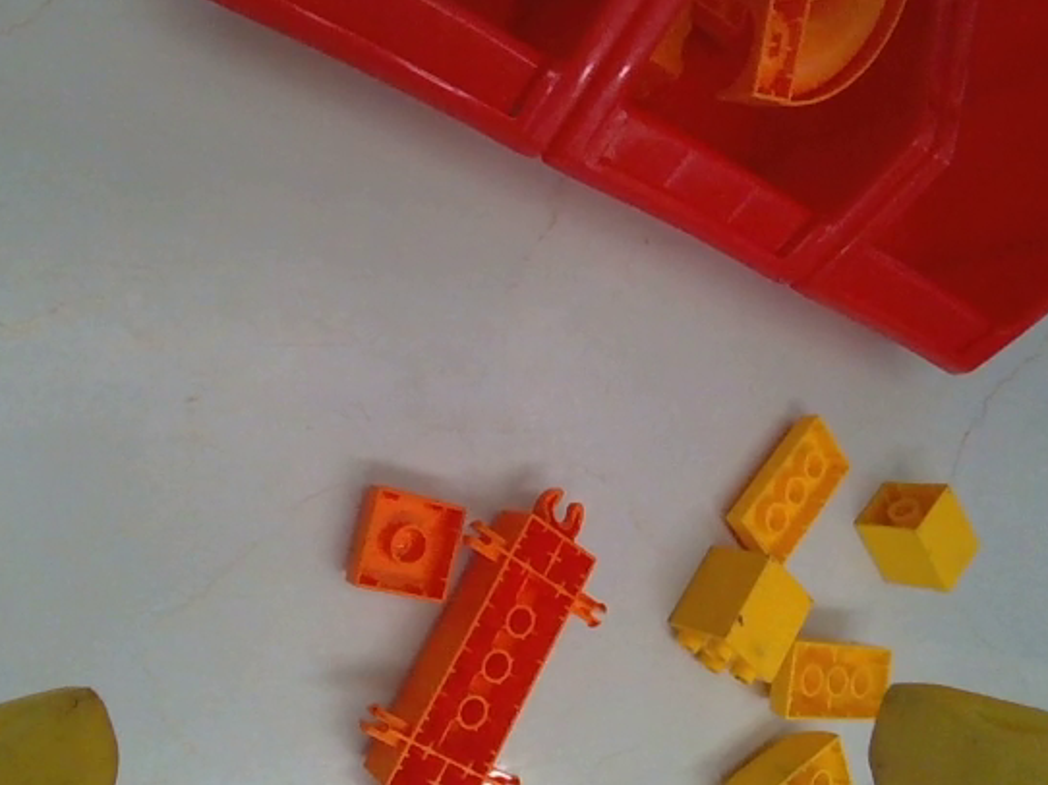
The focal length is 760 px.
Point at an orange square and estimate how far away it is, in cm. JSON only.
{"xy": [407, 542], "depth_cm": 24.4}
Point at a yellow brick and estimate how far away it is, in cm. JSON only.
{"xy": [772, 517], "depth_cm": 32.1}
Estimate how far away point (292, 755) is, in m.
0.23
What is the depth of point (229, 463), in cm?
22.7
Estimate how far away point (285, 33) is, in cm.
21.3
